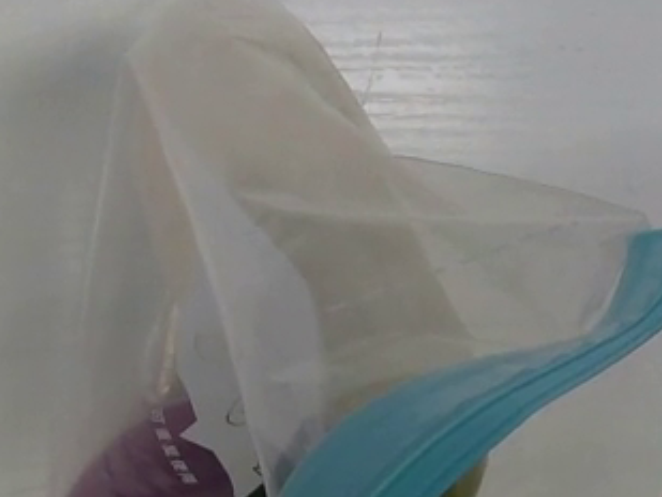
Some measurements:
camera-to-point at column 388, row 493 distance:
10.2 cm.
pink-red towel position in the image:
No pink-red towel visible.
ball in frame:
No.
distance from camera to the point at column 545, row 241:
27.8 cm.
